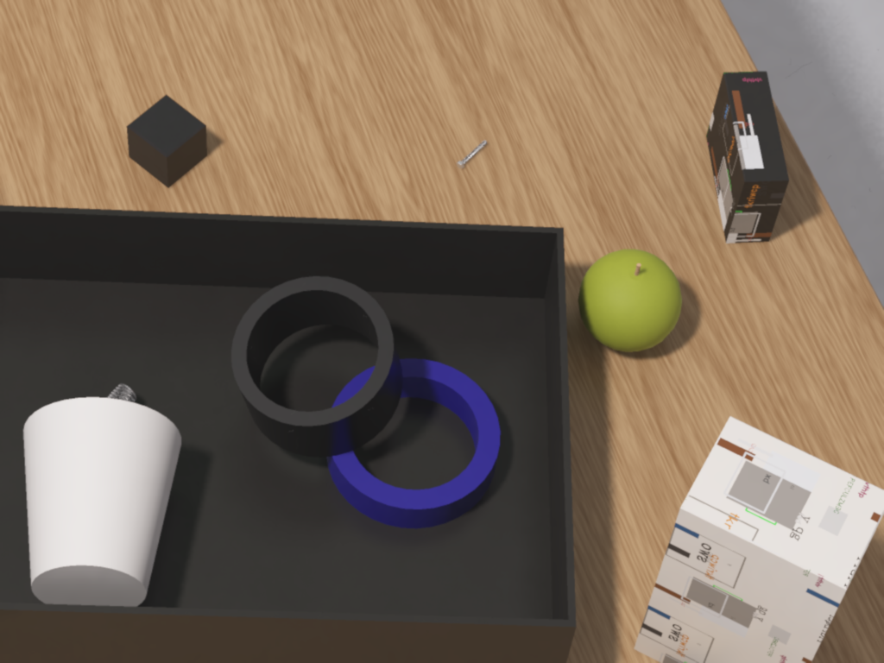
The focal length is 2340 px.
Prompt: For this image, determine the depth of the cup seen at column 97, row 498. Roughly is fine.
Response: ~1.3 metres

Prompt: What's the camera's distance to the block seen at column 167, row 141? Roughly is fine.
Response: ~1.5 metres

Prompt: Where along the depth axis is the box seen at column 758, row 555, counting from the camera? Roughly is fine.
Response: ~1.2 metres

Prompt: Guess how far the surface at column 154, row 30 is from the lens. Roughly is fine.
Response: ~1.5 metres

